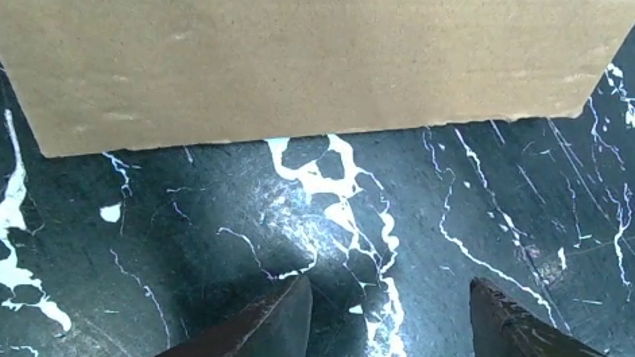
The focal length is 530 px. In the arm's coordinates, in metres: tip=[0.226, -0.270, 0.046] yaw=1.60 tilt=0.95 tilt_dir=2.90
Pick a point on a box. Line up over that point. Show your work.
Box: at (154, 20)
Spot straight below the gripper: (352, 280)
Error right in the image ≈ -0.062 m
Error up in the image ≈ 0.065 m
Image right, in the arm's axes = (cos(yaw), sin(yaw)) = (cos(1.60), sin(1.60)) = (-0.029, 1.000)
Image up, in the arm's axes = (-sin(yaw), cos(yaw)) = (-1.000, -0.029)
Move = error right × image right + error up × image up = -0.062 × (-0.029, 1.000) + 0.065 × (-1.000, -0.029) = (-0.063, -0.064) m
Goal = tip + move = (0.226, -0.270) + (-0.063, -0.064) = (0.163, -0.334) m
Length of the move = √((-0.063)² + (-0.064)²) = 0.090 m
Lined up before moving (within 0.02 m)? 0.090 ≥ 0.02, so no
